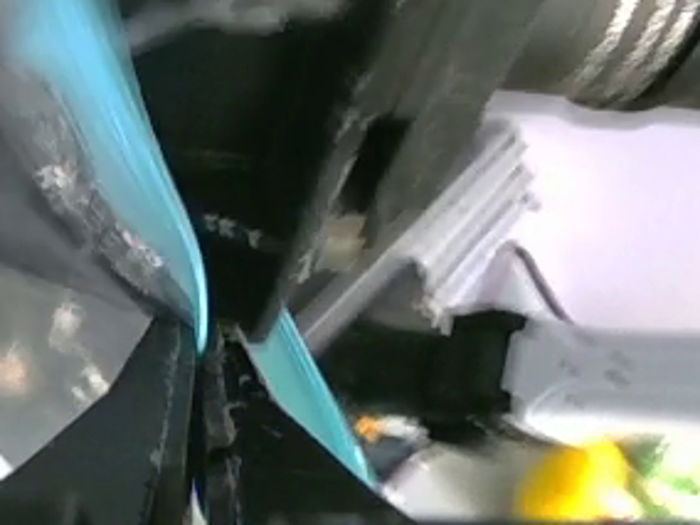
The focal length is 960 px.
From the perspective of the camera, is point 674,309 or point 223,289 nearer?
point 223,289

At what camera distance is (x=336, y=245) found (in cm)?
15.0

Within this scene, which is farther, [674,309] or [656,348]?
[674,309]

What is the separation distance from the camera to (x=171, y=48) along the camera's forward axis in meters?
0.119

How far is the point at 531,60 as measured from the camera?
144mm

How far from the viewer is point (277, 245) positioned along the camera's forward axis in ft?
0.432

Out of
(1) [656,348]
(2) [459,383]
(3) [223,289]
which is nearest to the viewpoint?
(3) [223,289]

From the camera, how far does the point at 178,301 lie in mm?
131

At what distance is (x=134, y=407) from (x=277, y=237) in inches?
1.49

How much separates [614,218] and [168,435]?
0.848m

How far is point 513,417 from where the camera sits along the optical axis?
0.567m

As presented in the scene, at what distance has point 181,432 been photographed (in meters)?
0.097

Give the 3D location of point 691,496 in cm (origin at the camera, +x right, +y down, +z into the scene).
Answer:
(27.3, 18.9, 83.4)

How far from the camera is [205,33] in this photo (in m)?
0.116

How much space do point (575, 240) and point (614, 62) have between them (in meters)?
0.799

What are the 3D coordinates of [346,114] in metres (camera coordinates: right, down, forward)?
(-0.001, -0.019, 0.121)

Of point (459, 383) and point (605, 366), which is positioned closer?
point (605, 366)

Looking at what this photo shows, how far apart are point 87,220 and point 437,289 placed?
66.7 centimetres

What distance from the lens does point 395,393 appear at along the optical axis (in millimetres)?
641

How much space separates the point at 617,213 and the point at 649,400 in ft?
1.347

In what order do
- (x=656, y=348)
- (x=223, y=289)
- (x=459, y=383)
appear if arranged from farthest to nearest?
(x=459, y=383) > (x=656, y=348) > (x=223, y=289)

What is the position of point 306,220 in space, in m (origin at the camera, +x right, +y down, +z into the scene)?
(-0.006, -0.006, 0.128)
